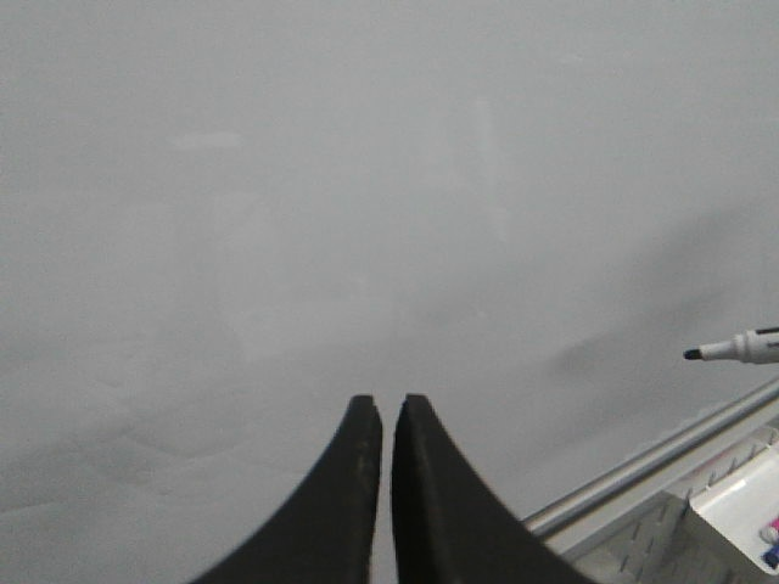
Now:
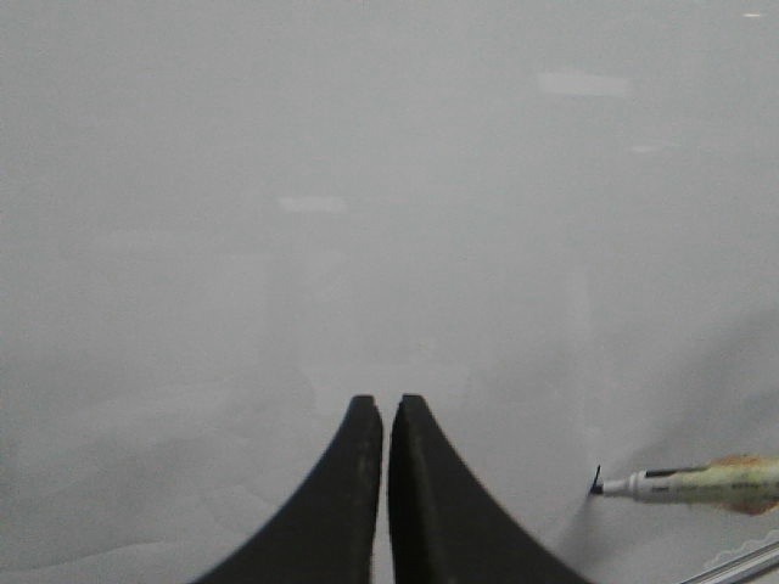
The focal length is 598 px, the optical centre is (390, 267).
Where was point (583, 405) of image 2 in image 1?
[510, 323]
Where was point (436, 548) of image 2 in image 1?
on the gripper
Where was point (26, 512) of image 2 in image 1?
out of view
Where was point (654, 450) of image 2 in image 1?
[582, 357]
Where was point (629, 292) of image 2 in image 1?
[548, 208]
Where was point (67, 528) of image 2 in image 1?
out of view
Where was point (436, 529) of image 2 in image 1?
on the gripper
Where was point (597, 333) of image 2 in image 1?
[518, 252]
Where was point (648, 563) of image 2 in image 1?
[584, 461]
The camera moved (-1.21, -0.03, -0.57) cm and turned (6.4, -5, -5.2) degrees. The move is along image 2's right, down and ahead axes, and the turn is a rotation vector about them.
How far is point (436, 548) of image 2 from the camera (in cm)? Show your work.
In image 1: it moves with the camera, so can't triangulate
Estimated depth ≈ 6.7 cm
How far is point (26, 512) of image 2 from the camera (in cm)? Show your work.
In image 1: out of view, so can't triangulate
Estimated depth ≈ 18.0 cm
